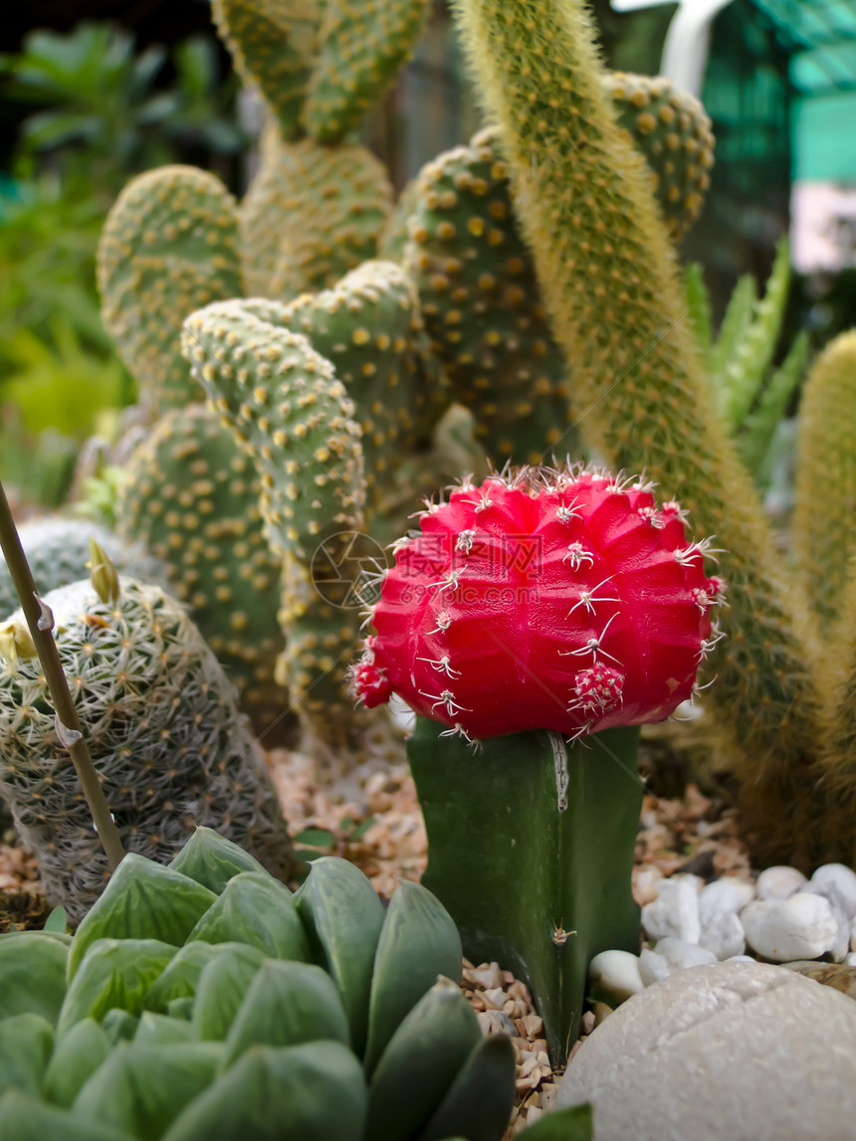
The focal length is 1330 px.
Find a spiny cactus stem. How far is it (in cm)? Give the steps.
Position in the image: (535, 855)
Edges: (500, 738), (565, 1056)
Size in the image = √((565 - 500)² + (1056 - 738)²) = 325 px
Real size ≈ 4.6 cm
Distance = focal length · real size / size in the image = 1330 · 4.6 / 325 = 18.8 cm
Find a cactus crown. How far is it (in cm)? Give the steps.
Position in the image: (541, 607)
Edges: (370, 638), (716, 580)
Size in the image = √((716 - 370)² + (638 - 580)²) = 351 px
Real size ≈ 4.7 cm
Distance = focal length · real size / size in the image = 1330 · 4.7 / 351 = 17.8 cm
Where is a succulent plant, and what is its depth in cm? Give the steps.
Position in the image: (530, 682)
Edges: (547, 473), (552, 1052)
Size in the image = √((552 - 547)² + (1052 - 473)²) = 579 px
Real size ≈ 7.9 cm
Distance = focal length · real size / size in the image = 1330 · 7.9 / 579 = 18.1 cm
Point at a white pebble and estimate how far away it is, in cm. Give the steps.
Position in the image: (790, 926)
Edges: (744, 926), (837, 926)
Size in the image = 837 - 744 = 93 px
Real size ≈ 1.4 cm
Distance = focal length · real size / size in the image = 1330 · 1.4 / 93 = 20.0 cm
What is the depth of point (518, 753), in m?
0.19
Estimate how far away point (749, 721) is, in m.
0.22
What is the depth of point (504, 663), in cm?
17.5
